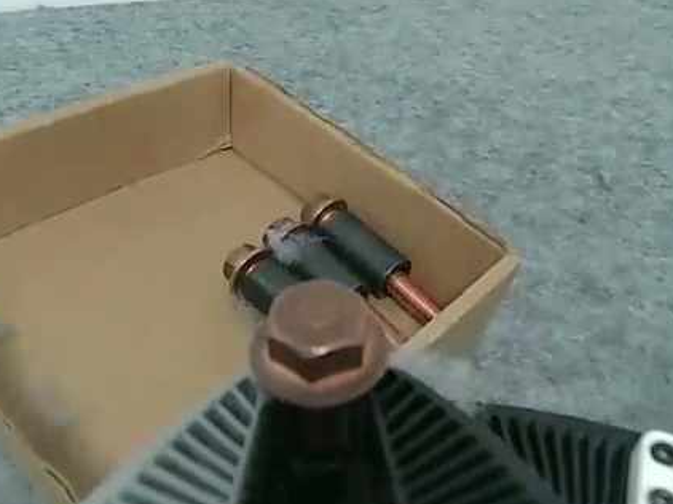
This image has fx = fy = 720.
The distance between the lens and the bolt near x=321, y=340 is 4.1 inches.
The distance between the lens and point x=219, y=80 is 11.7 inches.
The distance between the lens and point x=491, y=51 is 16.0 inches.
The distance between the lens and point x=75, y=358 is 9.1 inches.
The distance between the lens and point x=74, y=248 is 10.4 inches.
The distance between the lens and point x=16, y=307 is 9.6 inches.
